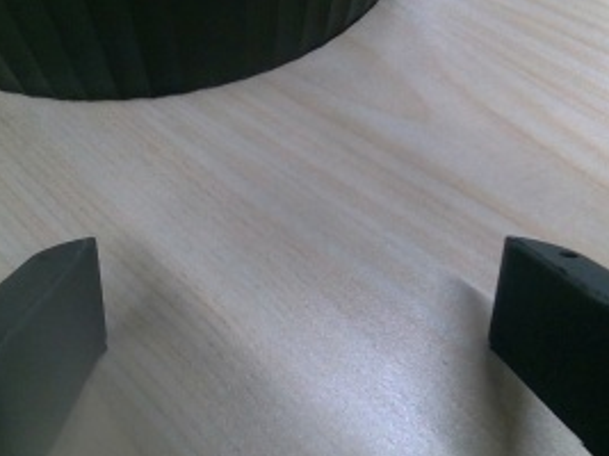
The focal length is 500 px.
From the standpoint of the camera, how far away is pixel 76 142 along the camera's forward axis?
15.9cm

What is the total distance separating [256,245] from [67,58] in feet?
0.29

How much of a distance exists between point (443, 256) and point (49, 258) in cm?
10.6

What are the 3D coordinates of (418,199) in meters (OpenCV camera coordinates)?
(0.034, -0.009, 0.156)

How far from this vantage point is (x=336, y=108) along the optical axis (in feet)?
0.57

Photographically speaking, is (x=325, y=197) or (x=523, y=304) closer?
(x=523, y=304)

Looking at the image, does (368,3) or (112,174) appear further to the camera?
(368,3)

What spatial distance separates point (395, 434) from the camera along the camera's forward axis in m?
0.12

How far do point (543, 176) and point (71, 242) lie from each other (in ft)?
0.46

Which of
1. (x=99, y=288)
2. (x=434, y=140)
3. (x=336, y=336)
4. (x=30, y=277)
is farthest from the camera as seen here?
(x=434, y=140)

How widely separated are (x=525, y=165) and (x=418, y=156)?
33mm

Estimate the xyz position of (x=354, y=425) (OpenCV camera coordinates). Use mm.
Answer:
(12, 48, 121)

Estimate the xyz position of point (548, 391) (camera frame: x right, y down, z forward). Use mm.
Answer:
(43, 29, 92)

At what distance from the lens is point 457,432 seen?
4.84 inches

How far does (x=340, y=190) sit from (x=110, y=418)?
0.09m

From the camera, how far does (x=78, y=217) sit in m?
0.14

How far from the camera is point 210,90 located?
0.17 metres

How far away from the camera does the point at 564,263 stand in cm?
9.1

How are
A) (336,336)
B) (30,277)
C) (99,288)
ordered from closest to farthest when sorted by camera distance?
(30,277)
(99,288)
(336,336)

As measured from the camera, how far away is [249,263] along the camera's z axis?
141 millimetres

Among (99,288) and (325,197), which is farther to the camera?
(325,197)

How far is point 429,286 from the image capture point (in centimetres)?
14.2

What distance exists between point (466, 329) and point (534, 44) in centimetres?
11.9
